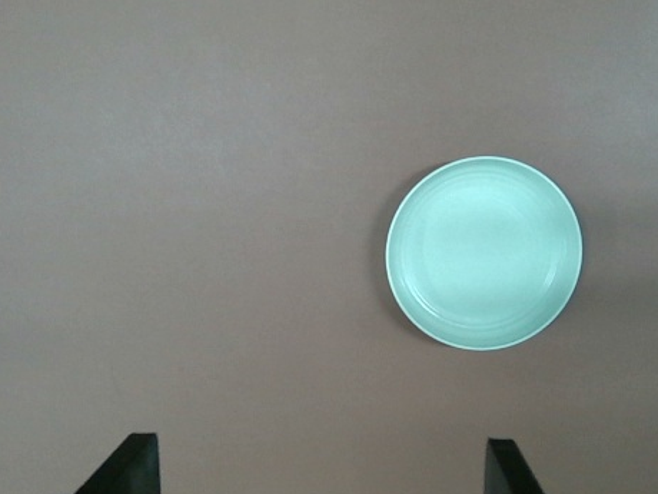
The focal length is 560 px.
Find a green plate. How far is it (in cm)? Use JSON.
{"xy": [485, 236], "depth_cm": 58.3}
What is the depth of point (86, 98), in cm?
57.2
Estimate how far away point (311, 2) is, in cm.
55.5
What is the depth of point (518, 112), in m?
0.57
